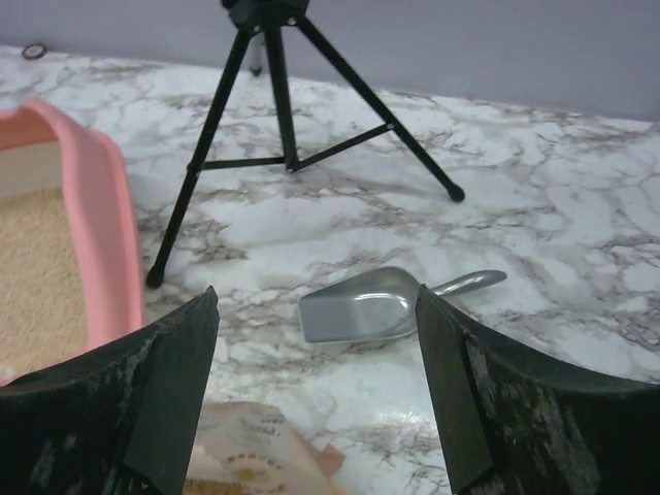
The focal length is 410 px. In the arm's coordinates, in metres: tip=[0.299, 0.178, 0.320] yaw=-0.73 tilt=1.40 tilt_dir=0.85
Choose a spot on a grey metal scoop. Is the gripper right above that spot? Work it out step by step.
Grey metal scoop: at (361, 307)
Going straight down, the gripper lands at: (334, 418)
Error right in the picture: about 0.032 m
Error up in the picture: about 0.119 m
Picture right, in the arm's axes = (cos(yaw), sin(yaw)) = (cos(-0.73), sin(-0.73)) = (0.745, -0.667)
Picture up, in the arm's axes = (-sin(yaw), cos(yaw)) = (0.667, 0.745)
Move = error right * picture right + error up * picture up = 0.032 * (0.745, -0.667) + 0.119 * (0.667, 0.745) = (0.103, 0.067) m
Goal = tip + move = (0.299, 0.178) + (0.103, 0.067) = (0.402, 0.245) m
Length of the move = sqrt(0.103^2 + 0.067^2) = 0.123 m
Lined up (within 0.02 m)? 0.123 >= 0.02, so no
